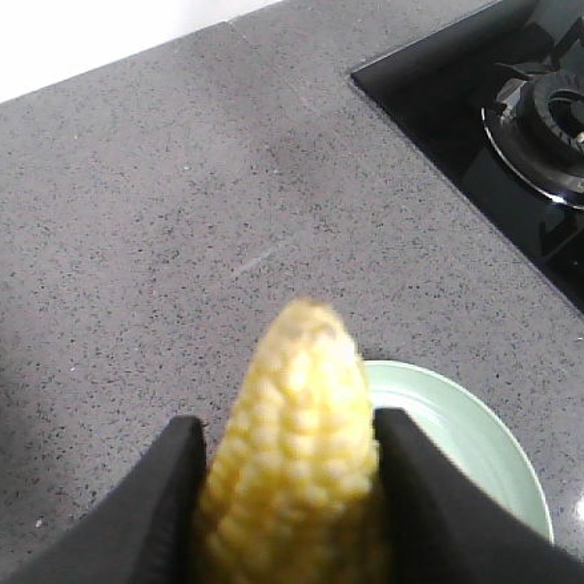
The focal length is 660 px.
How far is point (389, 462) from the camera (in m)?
0.100
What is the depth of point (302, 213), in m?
0.528
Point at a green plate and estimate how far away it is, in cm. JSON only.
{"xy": [462, 426], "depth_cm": 44.9}
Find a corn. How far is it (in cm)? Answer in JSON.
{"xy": [290, 544], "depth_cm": 8.6}
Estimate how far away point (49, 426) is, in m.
0.395
